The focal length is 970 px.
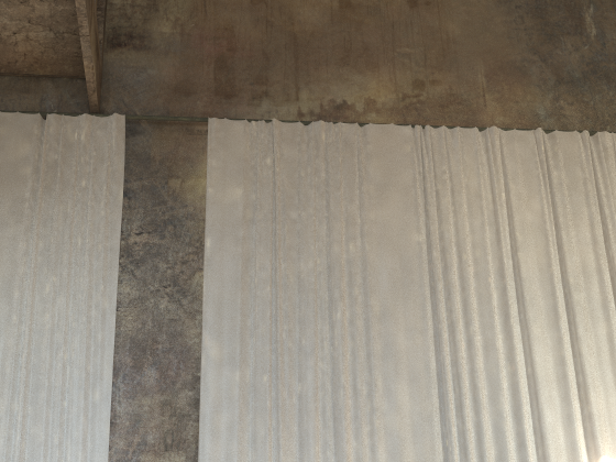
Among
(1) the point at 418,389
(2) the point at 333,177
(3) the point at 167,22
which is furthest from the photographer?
(3) the point at 167,22

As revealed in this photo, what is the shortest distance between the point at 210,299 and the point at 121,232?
1393 millimetres

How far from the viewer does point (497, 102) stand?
1272cm

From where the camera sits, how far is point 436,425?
33.0 feet

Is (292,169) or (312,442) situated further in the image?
(292,169)

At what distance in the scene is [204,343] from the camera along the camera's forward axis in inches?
404

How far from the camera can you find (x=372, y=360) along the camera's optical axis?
10362 mm

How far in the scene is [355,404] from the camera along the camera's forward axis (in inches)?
397

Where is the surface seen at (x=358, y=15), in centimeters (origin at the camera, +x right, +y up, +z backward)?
(63, 275, -1324)

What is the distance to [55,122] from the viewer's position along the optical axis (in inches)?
456

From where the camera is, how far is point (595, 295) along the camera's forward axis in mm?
11154

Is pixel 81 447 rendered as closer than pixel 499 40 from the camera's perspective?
Yes

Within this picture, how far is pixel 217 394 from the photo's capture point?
9.96 metres

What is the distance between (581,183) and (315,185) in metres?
3.21

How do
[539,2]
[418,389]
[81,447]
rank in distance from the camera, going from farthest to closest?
[539,2]
[418,389]
[81,447]

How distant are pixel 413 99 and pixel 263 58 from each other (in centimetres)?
195

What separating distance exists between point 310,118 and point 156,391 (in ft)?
13.4

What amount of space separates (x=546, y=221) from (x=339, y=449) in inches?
151

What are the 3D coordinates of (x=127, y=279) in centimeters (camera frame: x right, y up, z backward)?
(-202, -54, -1075)

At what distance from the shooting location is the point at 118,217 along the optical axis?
433 inches

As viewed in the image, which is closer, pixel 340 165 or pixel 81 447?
pixel 81 447

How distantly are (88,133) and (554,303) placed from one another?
5710mm

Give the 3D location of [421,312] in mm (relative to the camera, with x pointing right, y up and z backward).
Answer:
(1255, -908, -10756)
